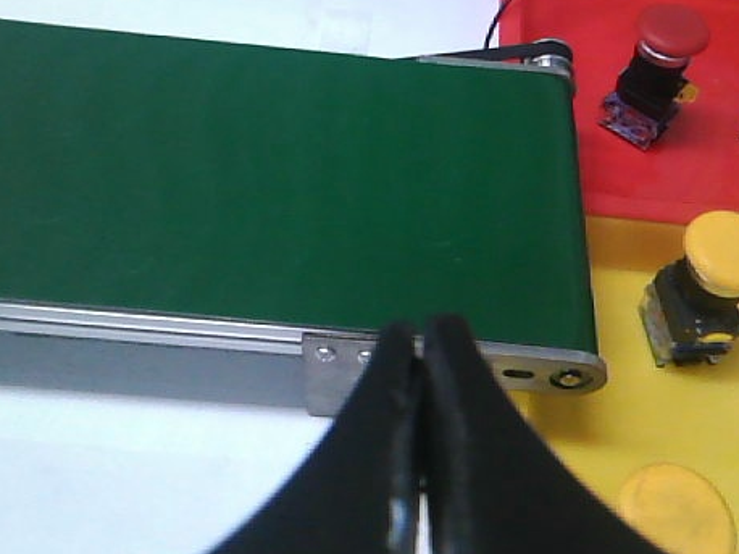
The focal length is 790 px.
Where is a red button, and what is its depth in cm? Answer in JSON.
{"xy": [673, 29], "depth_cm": 40.4}
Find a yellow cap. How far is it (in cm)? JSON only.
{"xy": [731, 251], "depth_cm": 31.7}
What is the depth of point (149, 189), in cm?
32.6
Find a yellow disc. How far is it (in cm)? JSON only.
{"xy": [670, 504], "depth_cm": 25.4}
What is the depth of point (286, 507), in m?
0.069
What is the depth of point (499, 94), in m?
0.377
